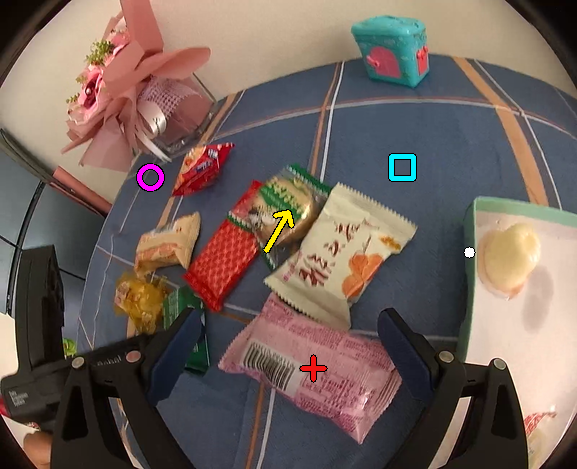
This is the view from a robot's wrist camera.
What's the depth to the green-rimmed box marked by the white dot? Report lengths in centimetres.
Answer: around 10.1 cm
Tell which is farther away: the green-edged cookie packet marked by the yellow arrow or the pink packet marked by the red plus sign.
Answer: the green-edged cookie packet
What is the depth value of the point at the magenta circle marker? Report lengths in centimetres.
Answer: around 40.4 cm
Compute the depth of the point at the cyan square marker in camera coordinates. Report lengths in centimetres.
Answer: around 15.6 cm
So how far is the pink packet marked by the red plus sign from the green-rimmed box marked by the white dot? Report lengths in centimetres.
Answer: around 11.3 cm
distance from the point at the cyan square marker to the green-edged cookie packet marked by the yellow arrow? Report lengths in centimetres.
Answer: around 10.2 cm
